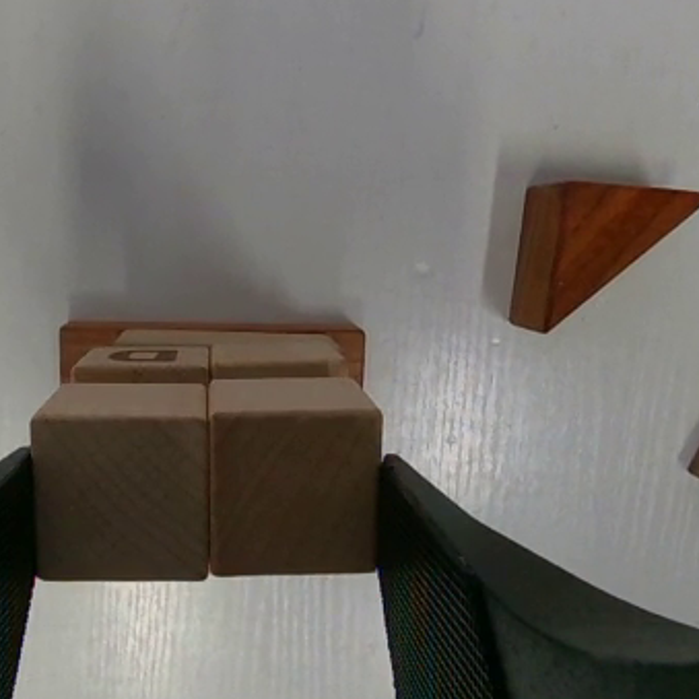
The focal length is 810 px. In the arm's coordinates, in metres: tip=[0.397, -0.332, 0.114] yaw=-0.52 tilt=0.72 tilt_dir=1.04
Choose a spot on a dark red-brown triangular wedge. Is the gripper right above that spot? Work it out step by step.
Dark red-brown triangular wedge: pixel (584, 227)
Going straight down, the gripper lands at: (208, 468)
Offset right in the picture ≈ 0.099 m
Offset up in the picture ≈ 0.046 m
Picture right, in the arm's axes = (cos(yaw), sin(yaw)) = (cos(-0.52), sin(-0.52)) = (0.868, -0.497)
Picture up, in the arm's axes = (-sin(yaw), cos(yaw)) = (0.497, 0.868)
Move = offset right × picture right + offset up × picture up = 0.099 × (0.868, -0.497) + 0.046 × (0.497, 0.868) = (0.109, -0.009) m
Goal = tip + move = (0.397, -0.332) + (0.109, -0.009) = (0.506, -0.341) m
Distance to move = √(0.109² + (-0.009)²) = 0.109 m
Lined up (within 0.02 m)? 0.109 ≥ 0.02, so no
